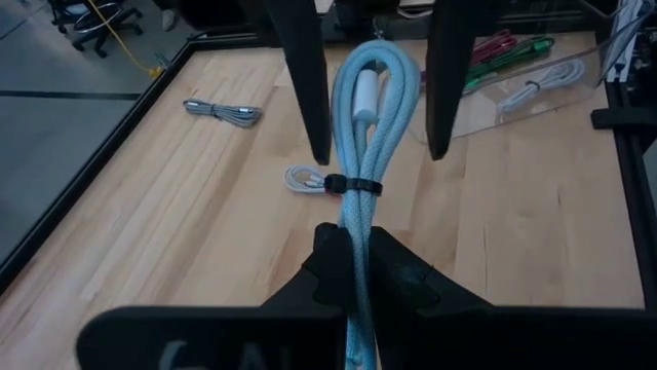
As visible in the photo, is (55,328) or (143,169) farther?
(143,169)

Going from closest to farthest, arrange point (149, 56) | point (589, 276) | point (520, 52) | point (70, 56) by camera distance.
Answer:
point (589, 276), point (520, 52), point (149, 56), point (70, 56)

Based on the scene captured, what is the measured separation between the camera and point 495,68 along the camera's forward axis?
1.526 ft

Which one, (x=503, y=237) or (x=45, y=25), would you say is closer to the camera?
(x=503, y=237)

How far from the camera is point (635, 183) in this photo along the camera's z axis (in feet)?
1.100

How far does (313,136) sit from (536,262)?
0.982 feet

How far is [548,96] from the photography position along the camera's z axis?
1.394 feet

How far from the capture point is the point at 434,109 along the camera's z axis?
10.6 centimetres

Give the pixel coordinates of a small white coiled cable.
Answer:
(306, 180)

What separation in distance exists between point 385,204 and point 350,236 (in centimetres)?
29.7

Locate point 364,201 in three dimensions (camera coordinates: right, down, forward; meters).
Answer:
(0.011, 0.004, 0.104)

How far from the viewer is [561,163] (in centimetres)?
36.7

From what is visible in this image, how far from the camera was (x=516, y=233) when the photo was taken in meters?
0.334

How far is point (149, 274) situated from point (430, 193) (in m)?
0.358

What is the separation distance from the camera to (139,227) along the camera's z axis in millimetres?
463

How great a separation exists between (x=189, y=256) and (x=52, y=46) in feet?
14.001

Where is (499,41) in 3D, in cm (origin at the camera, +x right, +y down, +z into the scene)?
(24.4, -21.2, 47.8)

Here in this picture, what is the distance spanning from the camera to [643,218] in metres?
0.315
